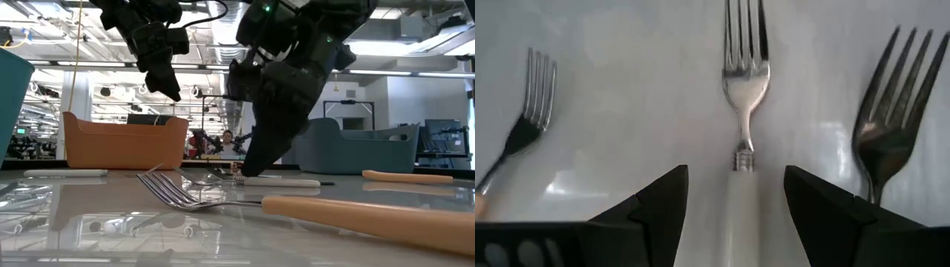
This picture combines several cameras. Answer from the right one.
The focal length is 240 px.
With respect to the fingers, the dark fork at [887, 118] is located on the right.
